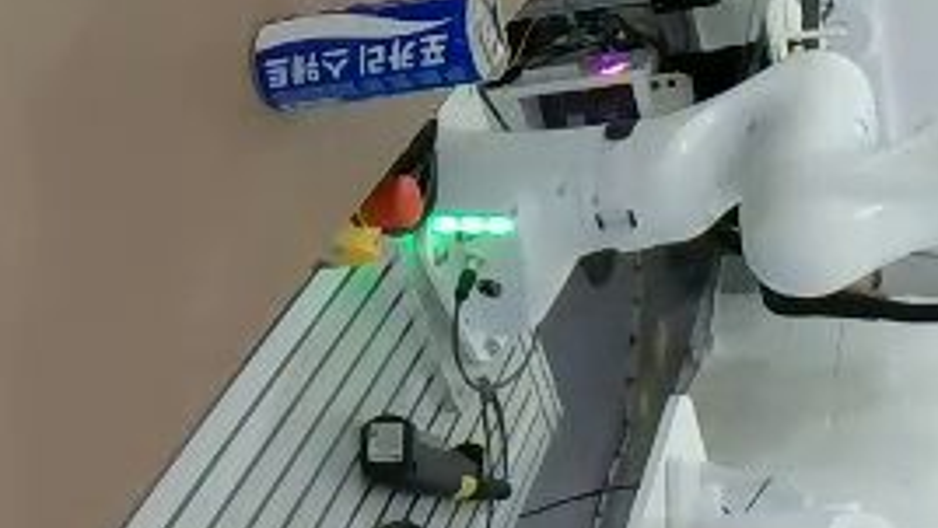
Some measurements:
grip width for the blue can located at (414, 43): 2.0 inches
